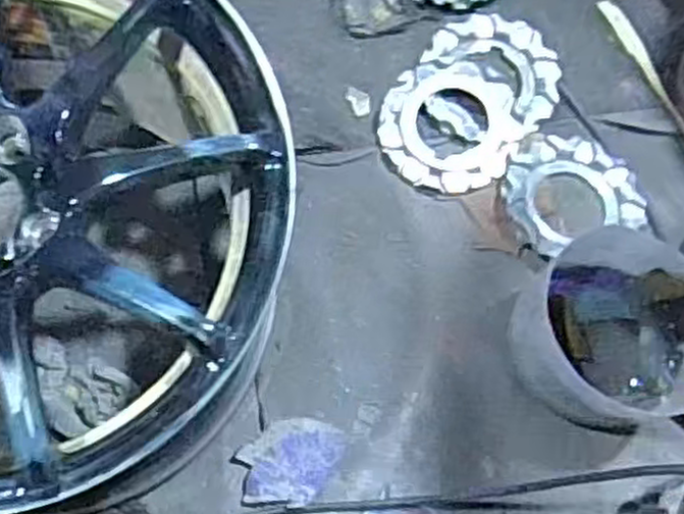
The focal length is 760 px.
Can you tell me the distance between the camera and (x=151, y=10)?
532mm

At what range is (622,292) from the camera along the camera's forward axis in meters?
0.727

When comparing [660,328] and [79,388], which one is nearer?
[79,388]

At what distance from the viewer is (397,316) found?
0.733m

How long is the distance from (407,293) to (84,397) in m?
0.316

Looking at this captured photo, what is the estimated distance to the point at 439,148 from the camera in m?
0.787

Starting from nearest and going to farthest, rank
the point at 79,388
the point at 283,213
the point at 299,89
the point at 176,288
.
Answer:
the point at 283,213
the point at 79,388
the point at 176,288
the point at 299,89

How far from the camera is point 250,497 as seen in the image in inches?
25.61

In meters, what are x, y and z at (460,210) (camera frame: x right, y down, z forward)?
(0.106, -0.039, 0.774)

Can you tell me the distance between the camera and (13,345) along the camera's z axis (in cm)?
44.7

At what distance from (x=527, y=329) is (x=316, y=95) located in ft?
1.012

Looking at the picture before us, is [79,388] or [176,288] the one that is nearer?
[79,388]

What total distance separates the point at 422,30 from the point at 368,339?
323mm

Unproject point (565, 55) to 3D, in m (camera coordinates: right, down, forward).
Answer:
(0.212, -0.193, 0.850)

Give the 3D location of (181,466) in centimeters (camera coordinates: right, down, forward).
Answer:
(-13.9, 18.3, 63.2)

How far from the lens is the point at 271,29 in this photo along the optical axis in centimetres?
81.0

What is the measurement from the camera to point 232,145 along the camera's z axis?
504 mm

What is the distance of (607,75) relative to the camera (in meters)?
0.848

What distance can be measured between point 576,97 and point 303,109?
27.2 cm

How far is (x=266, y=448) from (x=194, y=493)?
77mm

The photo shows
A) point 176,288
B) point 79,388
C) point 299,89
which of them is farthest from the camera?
point 299,89

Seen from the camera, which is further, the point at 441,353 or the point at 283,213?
the point at 441,353

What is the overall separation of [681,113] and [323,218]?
1.170 ft
